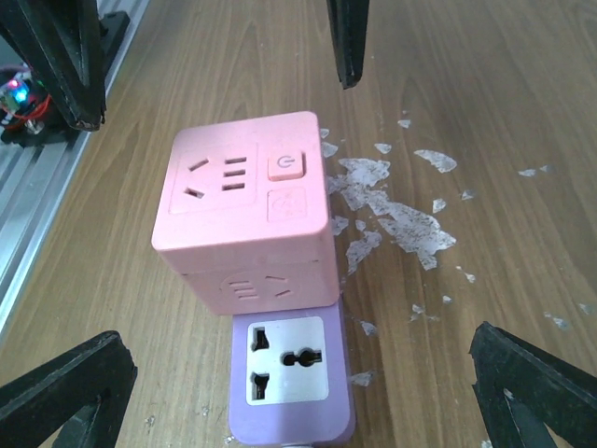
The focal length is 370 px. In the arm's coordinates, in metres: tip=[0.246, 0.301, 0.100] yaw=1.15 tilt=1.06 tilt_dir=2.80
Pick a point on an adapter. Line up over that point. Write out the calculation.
Adapter: pixel (243, 228)
Spot straight below the gripper: (322, 391)
Offset right in the image ~ -0.018 m
Offset up in the image ~ 0.038 m
Image right, in the arm's axes = (cos(yaw), sin(yaw)) = (cos(1.15), sin(1.15)) = (0.408, 0.913)
Image up, in the arm's axes = (-sin(yaw), cos(yaw)) = (-0.913, 0.408)
Move = offset right * image right + offset up * image up = -0.018 * (0.408, 0.913) + 0.038 * (-0.913, 0.408) = (-0.042, -0.001) m
Goal = tip + move = (0.246, 0.301) + (-0.042, -0.001) = (0.204, 0.300) m
Distance to move = sqrt((-0.042)**2 + (-0.001)**2) = 0.042 m
Already lined up (within 0.02 m)? 0.042 >= 0.02, so no
